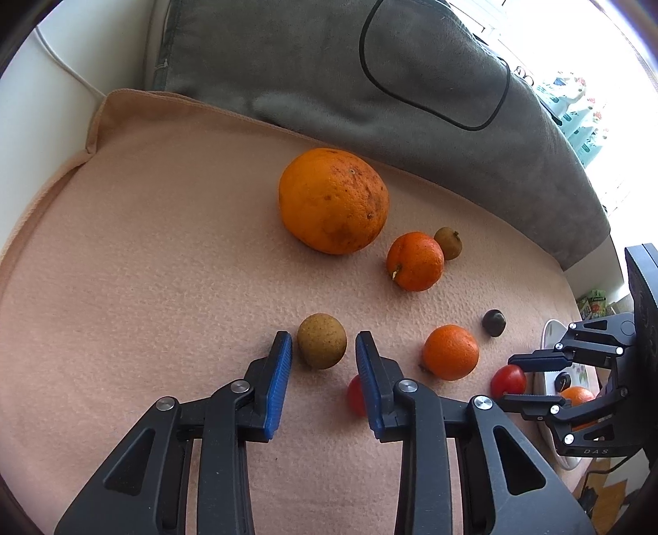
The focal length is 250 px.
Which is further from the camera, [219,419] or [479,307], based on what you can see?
[479,307]

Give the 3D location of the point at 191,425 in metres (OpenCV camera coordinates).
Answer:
(-0.042, 0.048, 0.061)

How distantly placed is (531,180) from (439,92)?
0.18 metres

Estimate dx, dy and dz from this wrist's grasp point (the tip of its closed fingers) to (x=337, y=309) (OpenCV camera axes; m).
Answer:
(0.008, -0.014, 0.017)

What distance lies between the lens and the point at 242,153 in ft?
0.62

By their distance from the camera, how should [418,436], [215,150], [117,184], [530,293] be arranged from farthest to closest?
[530,293] → [215,150] → [117,184] → [418,436]

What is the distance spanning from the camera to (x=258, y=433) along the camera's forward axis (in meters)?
0.06

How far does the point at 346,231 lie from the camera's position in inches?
5.57

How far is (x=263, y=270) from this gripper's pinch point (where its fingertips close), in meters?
0.05

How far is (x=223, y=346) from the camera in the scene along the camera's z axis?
0.11m

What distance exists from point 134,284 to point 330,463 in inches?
5.29

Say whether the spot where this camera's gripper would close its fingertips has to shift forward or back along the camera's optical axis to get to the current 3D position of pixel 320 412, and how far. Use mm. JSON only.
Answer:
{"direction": "back", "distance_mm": 20}

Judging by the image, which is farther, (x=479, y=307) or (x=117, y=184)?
(x=479, y=307)

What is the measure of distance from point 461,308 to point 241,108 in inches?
10.77

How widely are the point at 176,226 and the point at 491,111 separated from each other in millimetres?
298

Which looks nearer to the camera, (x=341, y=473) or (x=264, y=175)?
(x=341, y=473)

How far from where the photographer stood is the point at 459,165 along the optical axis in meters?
0.22

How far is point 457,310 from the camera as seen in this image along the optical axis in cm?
18.6

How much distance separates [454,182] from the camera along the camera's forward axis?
0.805ft

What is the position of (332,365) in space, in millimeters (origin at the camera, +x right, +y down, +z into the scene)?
(4, 45, 119)

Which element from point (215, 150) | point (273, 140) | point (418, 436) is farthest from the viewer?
point (273, 140)

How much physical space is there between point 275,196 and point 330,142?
0.09 metres

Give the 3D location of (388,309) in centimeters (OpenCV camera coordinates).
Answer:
(4.2, 2.3, 16.1)

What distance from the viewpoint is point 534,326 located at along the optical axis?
0.23m

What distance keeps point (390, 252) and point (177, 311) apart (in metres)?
0.14

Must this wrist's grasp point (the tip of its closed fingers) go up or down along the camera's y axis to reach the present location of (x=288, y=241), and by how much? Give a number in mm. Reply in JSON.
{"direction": "up", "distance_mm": 55}

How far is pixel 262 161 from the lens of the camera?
193 mm
